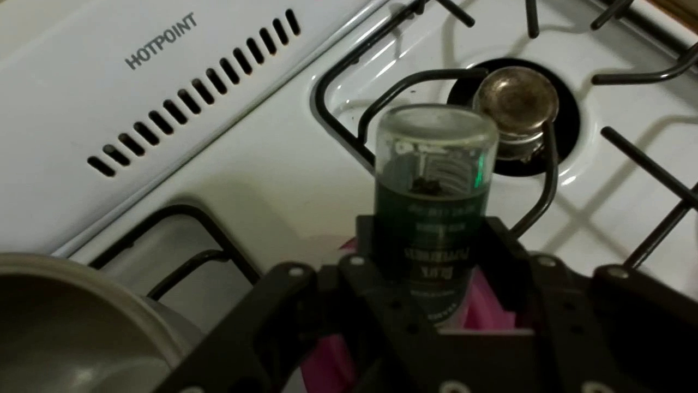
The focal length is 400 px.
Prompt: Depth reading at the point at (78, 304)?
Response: 192 millimetres

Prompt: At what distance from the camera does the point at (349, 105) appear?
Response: 311 millimetres

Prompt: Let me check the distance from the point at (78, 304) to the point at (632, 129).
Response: 376 millimetres

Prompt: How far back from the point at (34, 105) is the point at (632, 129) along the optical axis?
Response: 103 millimetres

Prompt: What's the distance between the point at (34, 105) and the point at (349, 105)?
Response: 194 millimetres

